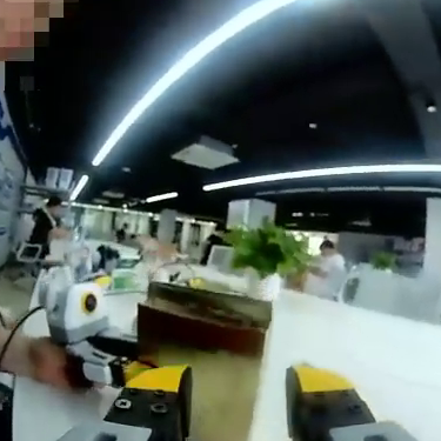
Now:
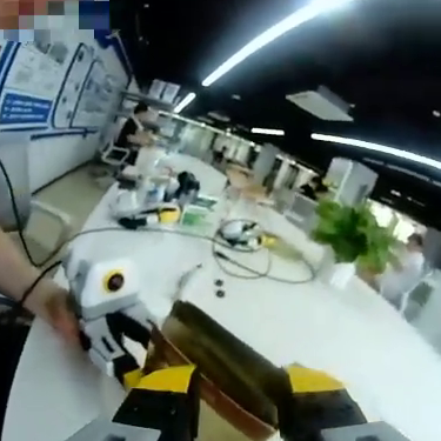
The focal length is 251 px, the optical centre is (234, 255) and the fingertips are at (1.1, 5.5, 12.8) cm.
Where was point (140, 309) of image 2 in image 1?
[114, 331]
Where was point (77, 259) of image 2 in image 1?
[53, 291]
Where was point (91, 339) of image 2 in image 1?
[82, 356]
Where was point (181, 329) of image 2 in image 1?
[167, 304]
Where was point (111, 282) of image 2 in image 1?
[87, 303]
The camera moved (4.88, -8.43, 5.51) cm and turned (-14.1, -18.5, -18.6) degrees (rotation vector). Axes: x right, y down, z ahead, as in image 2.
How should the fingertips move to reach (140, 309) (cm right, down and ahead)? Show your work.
Same point in image 1: (114, 331)
Lens distortion: noticeable, but triangulation still works here
Without the rotation = (114, 331) rotated by (14.1, 18.5, 18.6) degrees = (198, 239)
Shift in y = 239 - 309 = -70 px
Pixels from centre = 239 - 255 = -16 px
Depth = (focal length * move down - pixels from centre * move ahead) / shift = (251 * (-8.43) - (-16) * 5.51) / (-70) = (-2115.93 - (-88.16)) / (-70) = -2027.77 / (-70) = 29.0 cm
Right of the camera: about -11.7 cm
Down from the camera: about 6.7 cm
From the fingertips = (right, down, depth) - fingertips = (-11.7, 6.7, 29.0) - (1.1, 5.5, 12.8) = (-12.8, 1.2, 16.2) cm
Between the fingers? no
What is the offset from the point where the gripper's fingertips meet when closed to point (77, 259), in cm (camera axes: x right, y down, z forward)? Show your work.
Same point in image 1: (53, 291)
Lens distortion: too large to triangulate
Depth: about 22.9 cm
Right of the camera: about -16.9 cm
Down from the camera: about 0.4 cm
From the fingertips = (right, down, depth) - fingertips = (-16.9, 0.4, 22.9) - (1.1, 5.5, 12.8) = (-18.0, -5.1, 10.1) cm
Between the fingers? no
